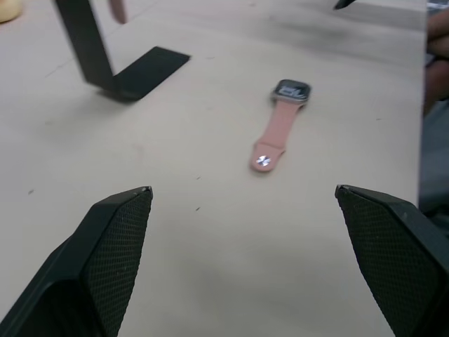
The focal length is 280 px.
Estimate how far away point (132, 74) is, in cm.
32.0
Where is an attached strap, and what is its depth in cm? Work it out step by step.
Pixel: (275, 135)
Edges: (265, 130), (286, 141)
Apparent size = sqrt((286 - 265)**2 + (141 - 130)**2) = 24 px
Real size ~ 2.1 cm
Distance from the camera = focal length * real size / apparent size = 280 * 2.1 / 24 = 24.5 cm
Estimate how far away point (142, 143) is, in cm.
25.0
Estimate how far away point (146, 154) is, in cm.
24.0
